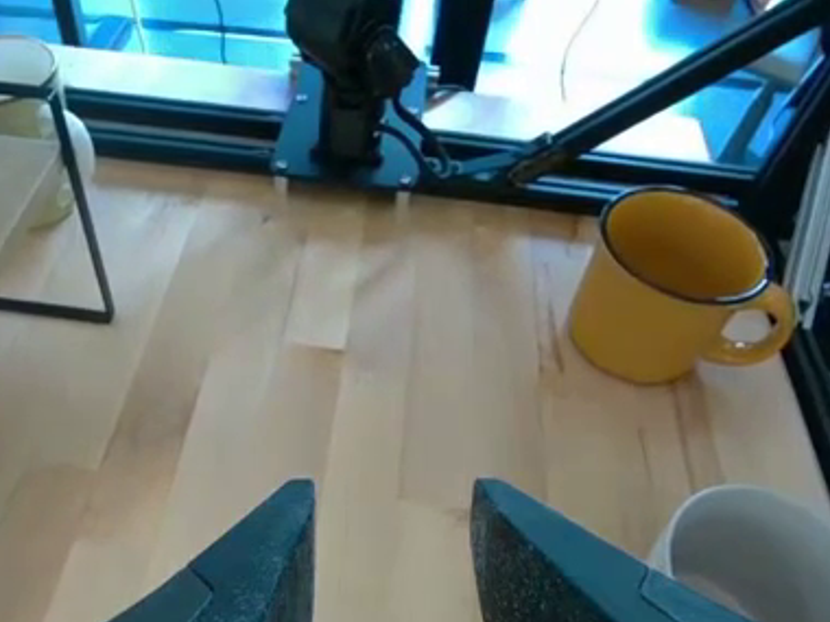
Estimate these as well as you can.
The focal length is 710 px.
[request] In a NumPy image array indexed as img[row, col] with row 0 at the top, is the row index of the pale mug near (748, 548) smaller than that of the yellow mug near (680, 262)?
[reply] no
[request] With x growing to the right, is centre_x minus the yellow mug near (680, 262)'s x greater than zero?
[reply] no
